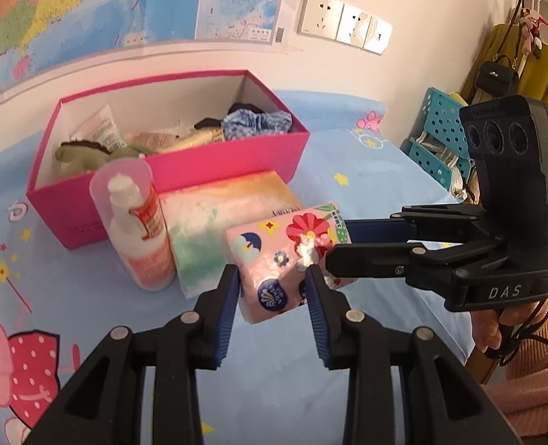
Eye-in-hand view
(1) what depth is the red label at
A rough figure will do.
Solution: 5 in
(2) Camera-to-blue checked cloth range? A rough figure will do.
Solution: 10 in
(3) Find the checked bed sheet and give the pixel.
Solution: not in view
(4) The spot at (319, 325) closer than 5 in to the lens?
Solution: yes
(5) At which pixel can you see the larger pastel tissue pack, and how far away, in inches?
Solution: (219, 208), 8 in
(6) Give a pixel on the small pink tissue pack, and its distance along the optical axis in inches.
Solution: (278, 255), 5 in
